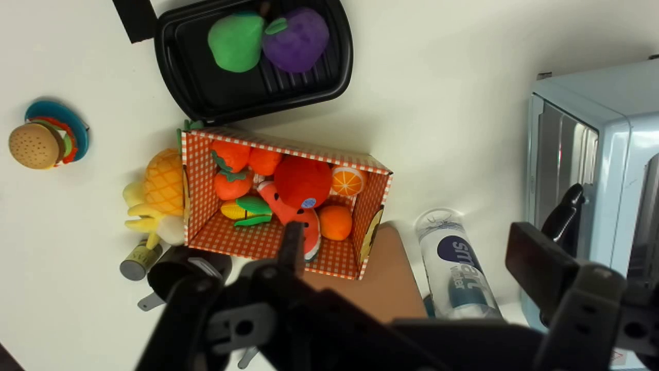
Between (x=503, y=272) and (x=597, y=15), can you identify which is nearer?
(x=597, y=15)

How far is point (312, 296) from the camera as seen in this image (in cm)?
9.6

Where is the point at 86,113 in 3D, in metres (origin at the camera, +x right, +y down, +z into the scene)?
(-0.370, -0.111, 0.573)

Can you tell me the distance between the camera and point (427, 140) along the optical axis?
0.554 m

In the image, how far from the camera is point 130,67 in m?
0.537

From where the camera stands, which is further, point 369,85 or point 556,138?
point 369,85

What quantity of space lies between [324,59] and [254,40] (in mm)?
94

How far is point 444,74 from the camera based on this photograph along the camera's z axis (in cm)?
50.9

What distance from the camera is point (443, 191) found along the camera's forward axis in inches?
23.24

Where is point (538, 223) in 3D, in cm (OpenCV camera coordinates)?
(28.8, 5.2, 52.3)

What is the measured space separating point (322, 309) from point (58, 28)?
618 mm

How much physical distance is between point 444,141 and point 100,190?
0.567 meters

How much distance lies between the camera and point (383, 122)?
54.6cm

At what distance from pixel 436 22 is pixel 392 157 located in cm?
19.2

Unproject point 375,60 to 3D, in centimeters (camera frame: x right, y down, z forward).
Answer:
(6.0, -16.9, 50.7)

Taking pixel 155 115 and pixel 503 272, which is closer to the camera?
pixel 155 115

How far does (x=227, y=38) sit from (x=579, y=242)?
45.0 cm

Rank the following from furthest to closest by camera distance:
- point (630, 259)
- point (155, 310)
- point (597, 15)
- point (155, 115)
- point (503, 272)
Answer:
point (155, 310)
point (503, 272)
point (155, 115)
point (597, 15)
point (630, 259)

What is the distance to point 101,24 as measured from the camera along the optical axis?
513 millimetres

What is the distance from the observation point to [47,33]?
52.3cm

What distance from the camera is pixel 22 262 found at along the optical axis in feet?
2.389

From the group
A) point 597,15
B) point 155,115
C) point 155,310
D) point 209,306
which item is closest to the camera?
point 209,306

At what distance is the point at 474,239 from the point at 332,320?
0.592 m
